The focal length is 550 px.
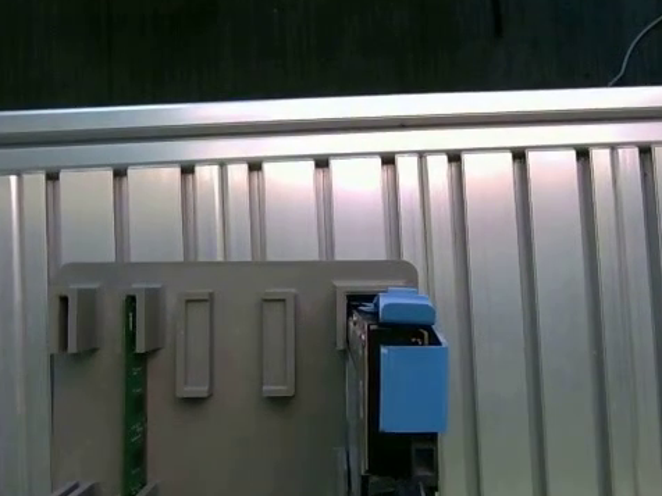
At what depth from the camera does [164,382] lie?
0.313 metres

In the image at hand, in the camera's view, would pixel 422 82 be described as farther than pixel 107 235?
Yes

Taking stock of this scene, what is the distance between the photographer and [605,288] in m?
0.322

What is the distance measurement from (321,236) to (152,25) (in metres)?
1.031

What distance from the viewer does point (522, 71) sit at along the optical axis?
3.827 ft

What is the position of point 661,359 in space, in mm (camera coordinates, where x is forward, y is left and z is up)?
(318, -200, -67)

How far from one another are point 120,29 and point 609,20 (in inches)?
41.33

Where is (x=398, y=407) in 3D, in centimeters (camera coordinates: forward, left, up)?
(16.1, -2.0, -4.8)

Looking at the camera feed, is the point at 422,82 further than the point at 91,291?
Yes

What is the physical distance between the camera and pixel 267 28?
1172mm

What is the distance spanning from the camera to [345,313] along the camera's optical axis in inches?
11.79

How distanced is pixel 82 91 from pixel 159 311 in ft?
3.345

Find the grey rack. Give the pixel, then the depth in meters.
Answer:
[238,467], 0.309 meters

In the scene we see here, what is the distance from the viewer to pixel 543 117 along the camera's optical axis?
33.3 cm

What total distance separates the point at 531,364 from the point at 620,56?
3.638ft

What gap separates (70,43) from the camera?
3.866 feet

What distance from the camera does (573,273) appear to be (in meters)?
0.323

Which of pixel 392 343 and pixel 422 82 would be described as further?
pixel 422 82
